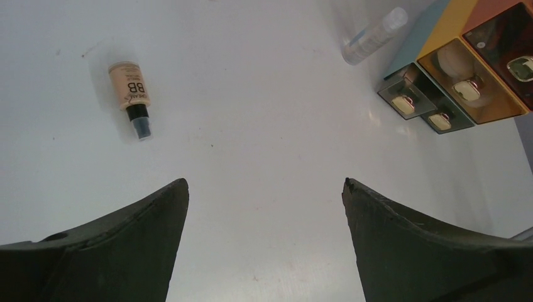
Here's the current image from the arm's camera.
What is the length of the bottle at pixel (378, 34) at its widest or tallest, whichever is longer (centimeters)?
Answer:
11.6
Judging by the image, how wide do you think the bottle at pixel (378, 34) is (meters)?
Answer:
0.037
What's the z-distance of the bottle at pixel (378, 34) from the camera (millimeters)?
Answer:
410
